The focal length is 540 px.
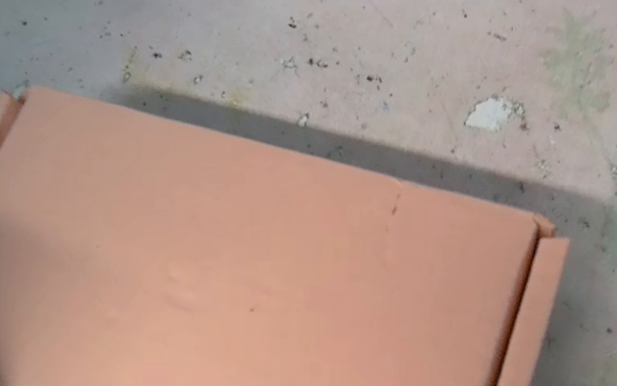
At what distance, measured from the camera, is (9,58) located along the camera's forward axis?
251mm

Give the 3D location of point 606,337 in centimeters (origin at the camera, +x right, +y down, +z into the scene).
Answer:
(8.0, 3.5, 13.0)

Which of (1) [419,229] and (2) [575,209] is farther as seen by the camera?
(2) [575,209]

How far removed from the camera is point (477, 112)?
0.560 ft

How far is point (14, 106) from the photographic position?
17.4cm

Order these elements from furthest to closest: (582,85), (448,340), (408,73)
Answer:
(408,73)
(582,85)
(448,340)

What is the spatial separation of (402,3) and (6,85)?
0.151 metres

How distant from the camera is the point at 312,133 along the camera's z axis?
18.9 cm

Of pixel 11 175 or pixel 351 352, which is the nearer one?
pixel 351 352

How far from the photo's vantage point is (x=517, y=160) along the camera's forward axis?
0.523ft

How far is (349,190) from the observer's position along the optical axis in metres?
0.127

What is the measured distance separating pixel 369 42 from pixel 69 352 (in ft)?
0.413

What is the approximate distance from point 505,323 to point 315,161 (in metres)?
0.057

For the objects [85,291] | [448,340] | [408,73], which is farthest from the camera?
[408,73]

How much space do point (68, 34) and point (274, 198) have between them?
145 mm

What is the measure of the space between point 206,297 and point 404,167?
2.97 inches

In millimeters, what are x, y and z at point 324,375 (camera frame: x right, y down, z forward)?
(3, 35, 109)

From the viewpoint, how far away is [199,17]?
0.225 meters

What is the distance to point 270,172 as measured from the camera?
13.7cm

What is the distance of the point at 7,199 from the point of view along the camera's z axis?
0.526 feet

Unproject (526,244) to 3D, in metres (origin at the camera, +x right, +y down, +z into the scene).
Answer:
(0.045, 0.010, 0.106)

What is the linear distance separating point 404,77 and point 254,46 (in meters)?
0.056

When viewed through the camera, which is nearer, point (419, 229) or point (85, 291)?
point (419, 229)
